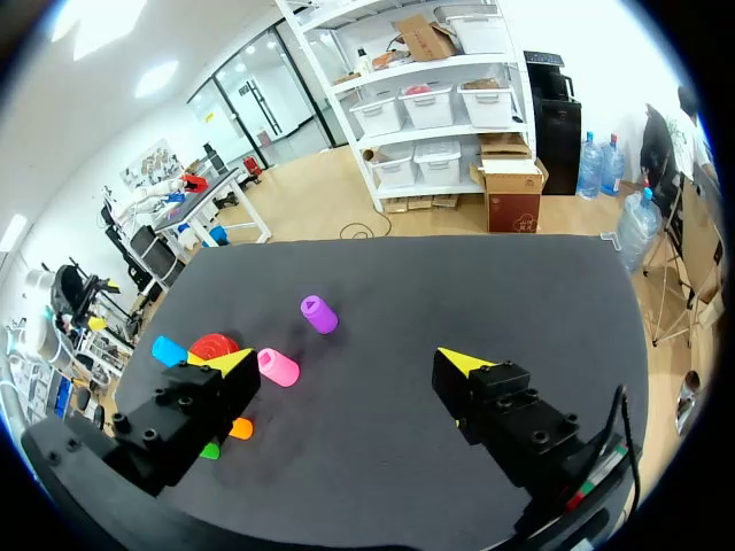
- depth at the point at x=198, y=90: 118.1 in
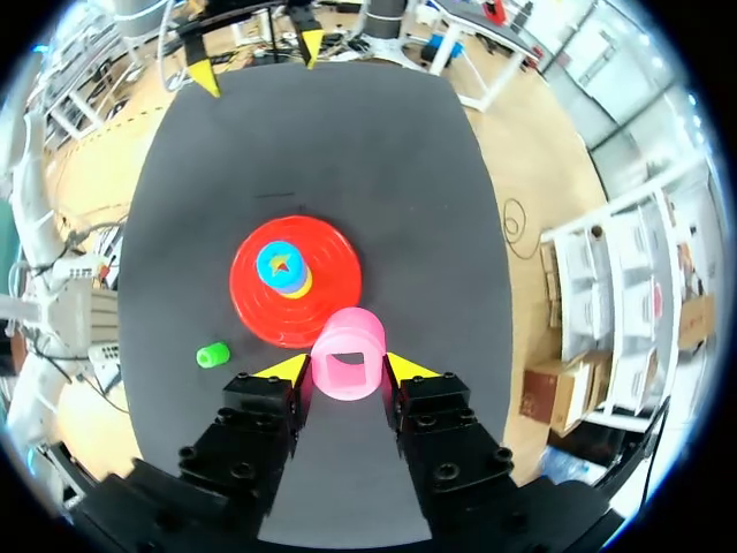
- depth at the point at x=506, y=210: 49.8 in
